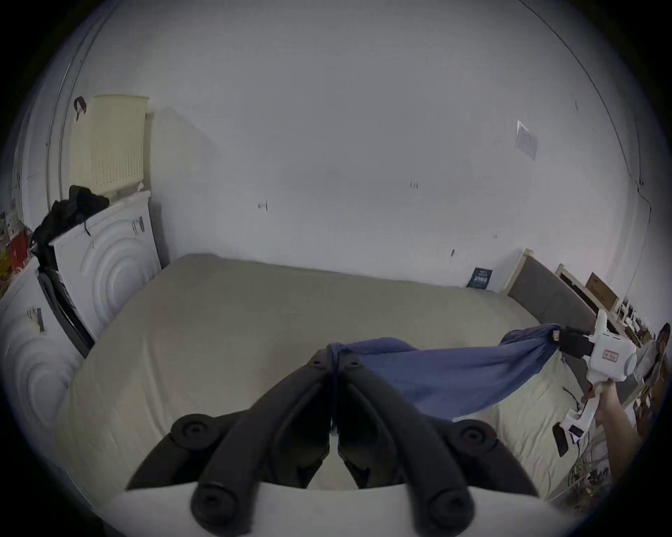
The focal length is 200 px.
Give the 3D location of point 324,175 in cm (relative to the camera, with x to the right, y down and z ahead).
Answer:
(-5.0, -38.7, 76.0)

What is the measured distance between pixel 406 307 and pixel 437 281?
393mm

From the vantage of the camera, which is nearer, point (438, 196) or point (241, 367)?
point (241, 367)

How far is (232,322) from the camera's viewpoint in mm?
555

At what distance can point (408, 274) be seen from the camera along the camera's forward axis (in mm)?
1010

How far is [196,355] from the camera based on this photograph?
41.7cm

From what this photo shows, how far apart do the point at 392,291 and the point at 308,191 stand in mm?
575

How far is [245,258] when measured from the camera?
0.940 metres

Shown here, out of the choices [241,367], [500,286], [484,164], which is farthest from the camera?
[500,286]

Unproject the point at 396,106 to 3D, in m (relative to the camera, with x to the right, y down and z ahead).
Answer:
(0.243, -0.667, 0.606)

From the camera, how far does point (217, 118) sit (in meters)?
0.592

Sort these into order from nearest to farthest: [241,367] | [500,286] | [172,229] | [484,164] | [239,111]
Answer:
[241,367] < [239,111] < [484,164] < [172,229] < [500,286]

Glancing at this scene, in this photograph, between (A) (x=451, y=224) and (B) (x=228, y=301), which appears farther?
(A) (x=451, y=224)

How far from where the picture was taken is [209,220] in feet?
2.726

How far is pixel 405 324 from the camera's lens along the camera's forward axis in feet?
2.258

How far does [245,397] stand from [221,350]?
0.521 feet

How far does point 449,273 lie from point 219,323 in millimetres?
1127

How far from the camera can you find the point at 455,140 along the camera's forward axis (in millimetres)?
663

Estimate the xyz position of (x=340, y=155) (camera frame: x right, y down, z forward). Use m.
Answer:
(0.017, -0.460, 0.719)

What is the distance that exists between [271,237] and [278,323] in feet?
1.476

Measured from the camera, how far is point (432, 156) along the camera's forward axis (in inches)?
27.94

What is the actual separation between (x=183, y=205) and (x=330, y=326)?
922 mm

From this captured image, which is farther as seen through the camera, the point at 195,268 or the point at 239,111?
the point at 195,268
